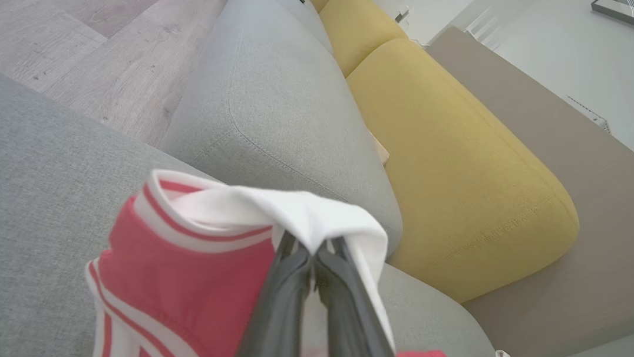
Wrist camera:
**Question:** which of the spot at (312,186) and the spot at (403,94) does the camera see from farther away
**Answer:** spot at (403,94)

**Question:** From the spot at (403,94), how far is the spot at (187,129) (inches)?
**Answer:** 34.1

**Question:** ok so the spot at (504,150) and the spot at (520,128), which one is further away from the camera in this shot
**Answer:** spot at (520,128)

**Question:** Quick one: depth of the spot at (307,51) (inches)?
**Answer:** 38.8

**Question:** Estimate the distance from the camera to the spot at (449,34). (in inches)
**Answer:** 63.5

